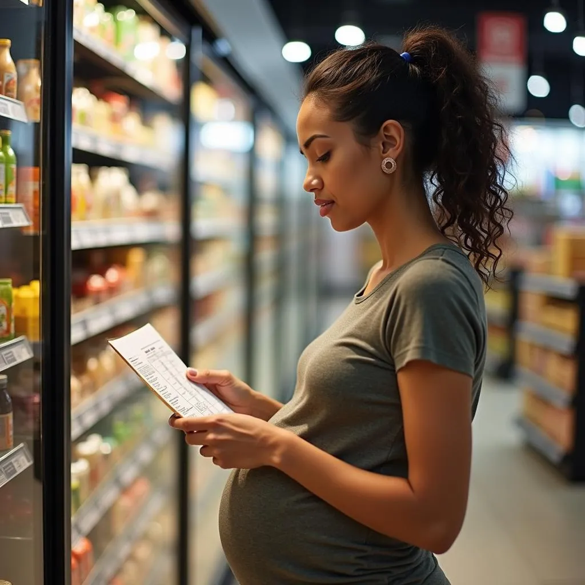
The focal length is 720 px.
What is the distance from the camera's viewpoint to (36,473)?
162cm

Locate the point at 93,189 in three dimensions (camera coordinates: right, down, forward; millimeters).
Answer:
(-721, -375, 2605)

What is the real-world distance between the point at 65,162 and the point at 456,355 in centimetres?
96

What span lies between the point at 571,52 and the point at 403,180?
12145 millimetres

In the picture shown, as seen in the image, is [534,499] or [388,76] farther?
[534,499]

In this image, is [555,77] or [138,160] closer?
[138,160]

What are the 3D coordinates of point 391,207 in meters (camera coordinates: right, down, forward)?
(0.18, -0.16, 1.33)

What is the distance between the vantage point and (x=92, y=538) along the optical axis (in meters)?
2.64

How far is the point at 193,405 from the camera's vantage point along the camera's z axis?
55.1 inches

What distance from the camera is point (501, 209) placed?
1.45m

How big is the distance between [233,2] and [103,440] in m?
1.76

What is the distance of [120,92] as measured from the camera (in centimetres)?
295

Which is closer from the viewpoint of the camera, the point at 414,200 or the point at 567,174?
the point at 414,200

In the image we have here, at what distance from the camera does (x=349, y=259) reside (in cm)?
1792

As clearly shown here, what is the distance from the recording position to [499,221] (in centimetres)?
146

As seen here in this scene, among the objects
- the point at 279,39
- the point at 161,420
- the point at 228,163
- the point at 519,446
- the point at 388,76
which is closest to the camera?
the point at 388,76

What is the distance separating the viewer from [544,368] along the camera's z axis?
540 centimetres

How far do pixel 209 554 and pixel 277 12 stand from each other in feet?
28.4

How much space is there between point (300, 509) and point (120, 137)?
1.85 meters

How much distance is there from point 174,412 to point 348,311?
15.3 inches

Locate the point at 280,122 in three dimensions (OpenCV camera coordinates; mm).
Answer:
(-105, -1524, 6430)

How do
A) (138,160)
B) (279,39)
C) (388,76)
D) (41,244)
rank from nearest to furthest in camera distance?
(388,76)
(41,244)
(138,160)
(279,39)

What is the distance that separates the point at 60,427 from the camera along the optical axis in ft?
5.28
